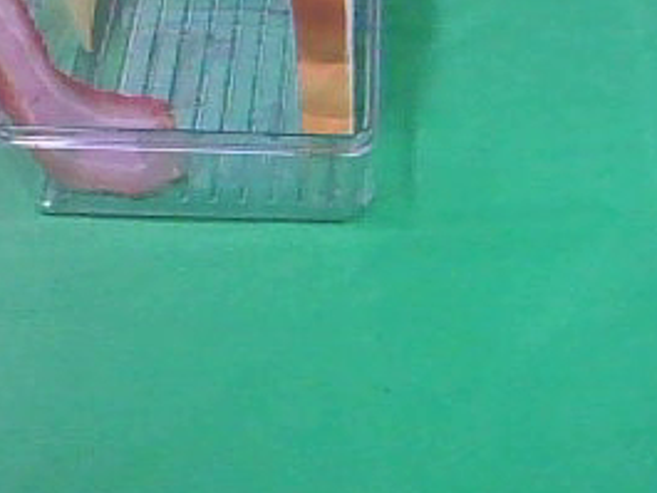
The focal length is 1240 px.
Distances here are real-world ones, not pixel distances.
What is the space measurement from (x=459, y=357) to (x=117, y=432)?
116 mm

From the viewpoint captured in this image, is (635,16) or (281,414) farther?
(635,16)

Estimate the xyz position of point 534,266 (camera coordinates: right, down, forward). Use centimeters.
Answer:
(7.5, 0.7, 44.5)

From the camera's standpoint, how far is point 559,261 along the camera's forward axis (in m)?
0.45

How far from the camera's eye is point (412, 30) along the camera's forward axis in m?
0.53

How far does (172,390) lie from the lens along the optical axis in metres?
0.41

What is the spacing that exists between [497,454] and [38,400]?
0.15 meters

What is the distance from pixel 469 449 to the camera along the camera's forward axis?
0.40 metres

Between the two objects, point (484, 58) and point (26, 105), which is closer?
point (26, 105)

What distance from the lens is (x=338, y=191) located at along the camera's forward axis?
1.506 feet

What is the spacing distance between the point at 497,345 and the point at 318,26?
12.9cm

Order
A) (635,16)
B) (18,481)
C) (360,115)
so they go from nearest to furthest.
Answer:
(18,481)
(360,115)
(635,16)

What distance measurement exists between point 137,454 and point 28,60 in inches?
5.86

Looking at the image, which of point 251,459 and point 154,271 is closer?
point 251,459

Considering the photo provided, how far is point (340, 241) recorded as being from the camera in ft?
1.49

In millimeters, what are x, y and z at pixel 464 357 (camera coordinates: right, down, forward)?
(47, 38, 420)

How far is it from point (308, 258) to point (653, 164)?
0.462 feet

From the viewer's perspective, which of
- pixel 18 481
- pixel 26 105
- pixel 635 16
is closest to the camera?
pixel 18 481

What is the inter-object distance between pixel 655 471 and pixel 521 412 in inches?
1.85

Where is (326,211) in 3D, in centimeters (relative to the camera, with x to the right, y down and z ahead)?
(-0.1, -1.3, 46.1)

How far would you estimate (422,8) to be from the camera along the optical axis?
1.755 ft

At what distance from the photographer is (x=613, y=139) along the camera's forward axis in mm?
484

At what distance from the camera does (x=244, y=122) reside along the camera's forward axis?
1.621 feet
